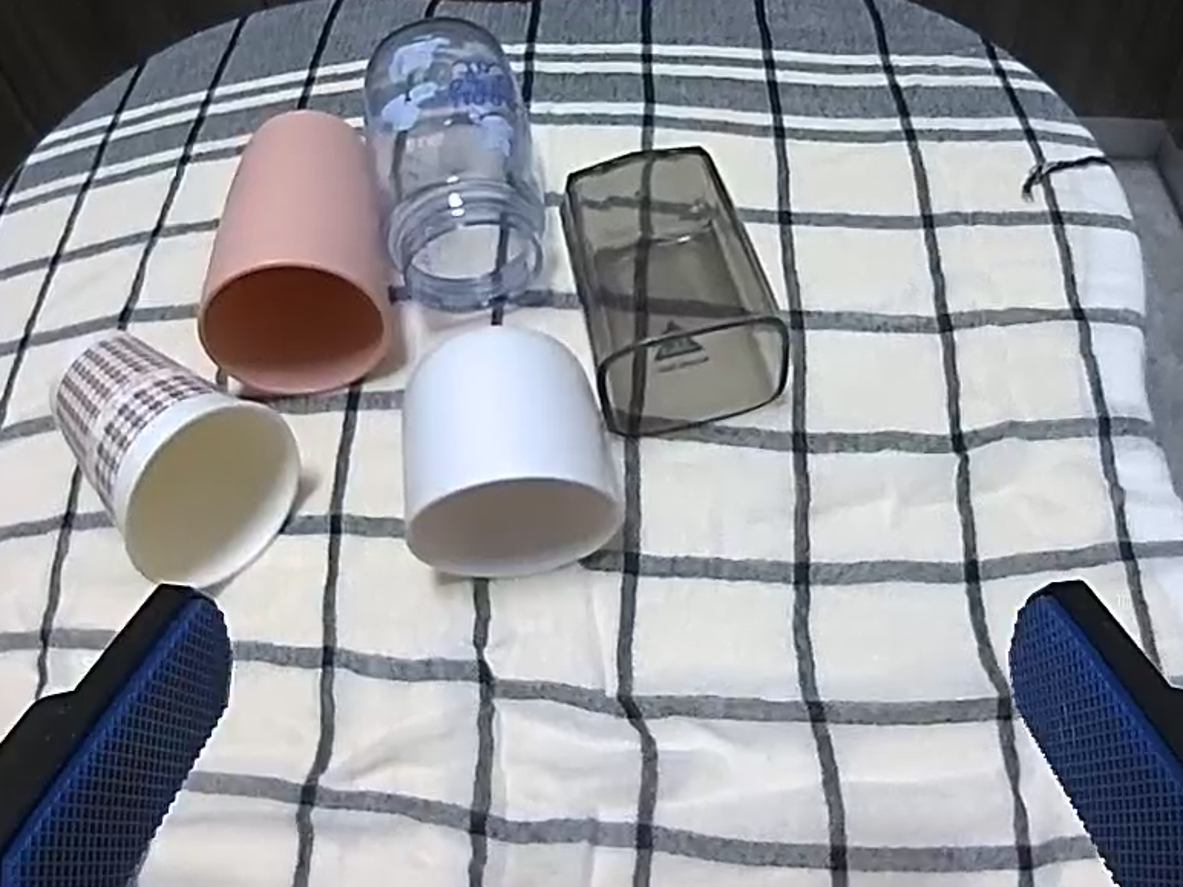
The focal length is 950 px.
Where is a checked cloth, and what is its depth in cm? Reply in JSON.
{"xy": [684, 880], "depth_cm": 25.2}
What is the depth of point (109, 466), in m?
0.29
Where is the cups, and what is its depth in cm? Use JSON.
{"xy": [511, 454], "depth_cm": 27.6}
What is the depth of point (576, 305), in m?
0.39
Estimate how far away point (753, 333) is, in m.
0.37
